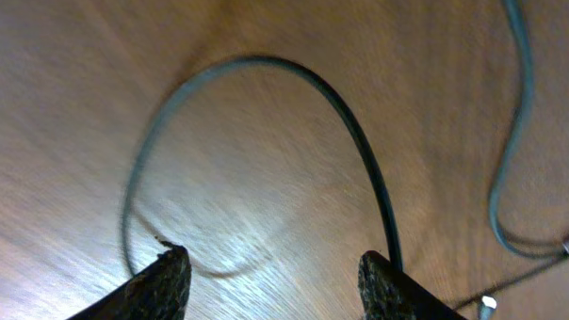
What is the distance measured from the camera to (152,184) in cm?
14.4

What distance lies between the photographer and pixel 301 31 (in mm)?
119

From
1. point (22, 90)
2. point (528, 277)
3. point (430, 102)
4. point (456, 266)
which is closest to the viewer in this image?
point (22, 90)

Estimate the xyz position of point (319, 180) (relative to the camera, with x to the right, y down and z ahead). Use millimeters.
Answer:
(18, 11, 160)

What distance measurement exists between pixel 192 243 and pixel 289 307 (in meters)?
0.091

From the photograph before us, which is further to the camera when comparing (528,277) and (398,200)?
(528,277)

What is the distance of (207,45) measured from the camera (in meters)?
0.116

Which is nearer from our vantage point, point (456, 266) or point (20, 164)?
point (20, 164)

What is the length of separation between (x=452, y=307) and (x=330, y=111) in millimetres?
217

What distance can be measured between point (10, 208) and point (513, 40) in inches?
9.51

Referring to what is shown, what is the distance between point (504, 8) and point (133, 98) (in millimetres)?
160

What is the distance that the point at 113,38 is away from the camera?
0.359 ft

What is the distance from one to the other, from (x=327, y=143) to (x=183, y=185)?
0.073 metres

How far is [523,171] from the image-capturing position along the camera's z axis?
18.3cm

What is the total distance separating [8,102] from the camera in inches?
4.51

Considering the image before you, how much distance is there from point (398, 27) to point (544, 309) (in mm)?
314

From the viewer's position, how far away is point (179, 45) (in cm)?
11.4

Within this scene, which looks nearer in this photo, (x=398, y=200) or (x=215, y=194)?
(x=215, y=194)

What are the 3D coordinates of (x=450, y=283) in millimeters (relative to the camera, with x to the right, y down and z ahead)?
(127, 95, 233)

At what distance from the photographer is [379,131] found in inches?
5.92

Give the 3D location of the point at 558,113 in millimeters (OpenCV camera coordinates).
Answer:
(148, -25, 164)

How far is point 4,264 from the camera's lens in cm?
15.3

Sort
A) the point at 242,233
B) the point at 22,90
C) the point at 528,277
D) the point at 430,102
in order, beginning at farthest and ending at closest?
the point at 528,277, the point at 242,233, the point at 430,102, the point at 22,90
